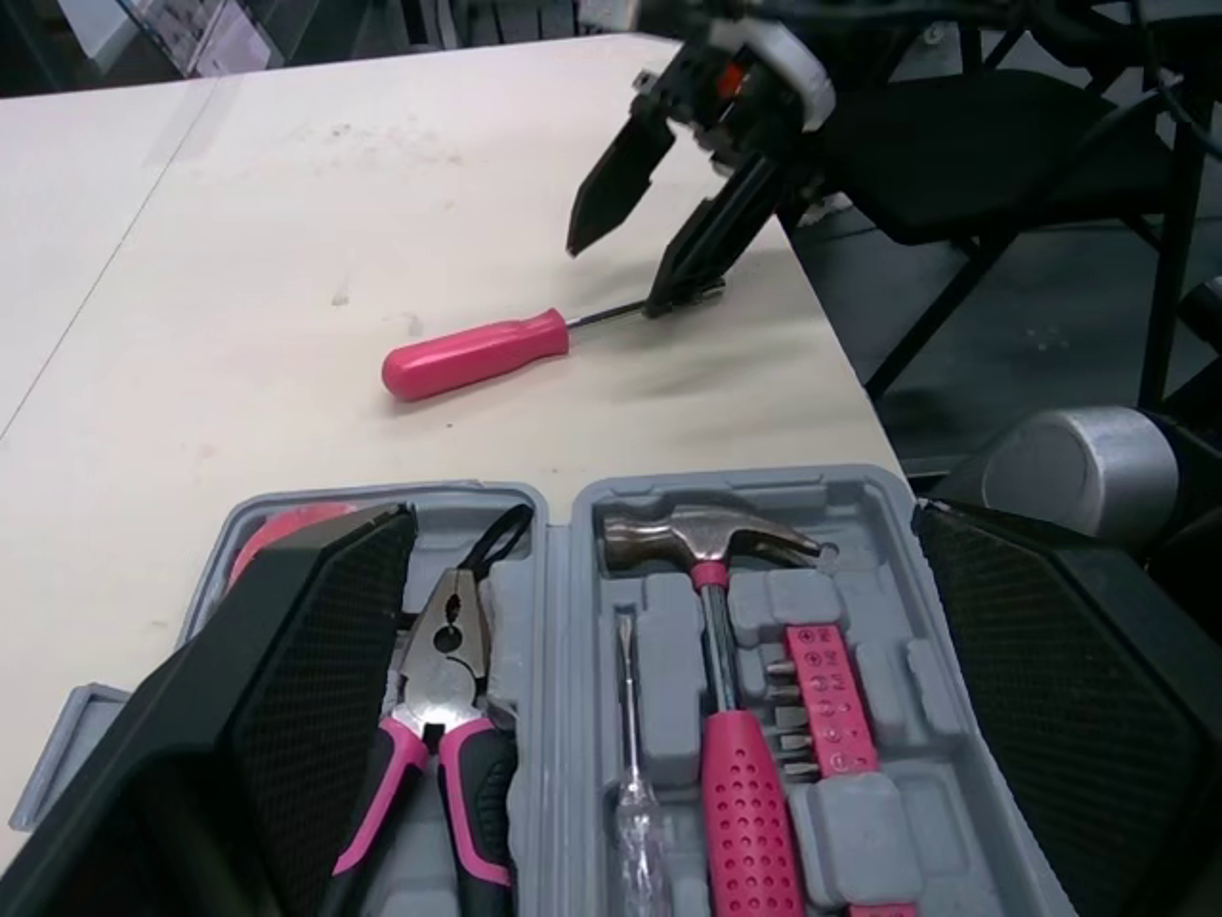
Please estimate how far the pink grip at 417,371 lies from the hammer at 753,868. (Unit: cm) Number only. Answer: 23.0
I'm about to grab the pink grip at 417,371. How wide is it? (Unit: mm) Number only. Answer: 22
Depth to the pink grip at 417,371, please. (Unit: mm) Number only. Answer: 325
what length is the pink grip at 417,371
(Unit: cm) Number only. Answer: 8.3
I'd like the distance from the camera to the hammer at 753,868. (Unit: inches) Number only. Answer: 7.3
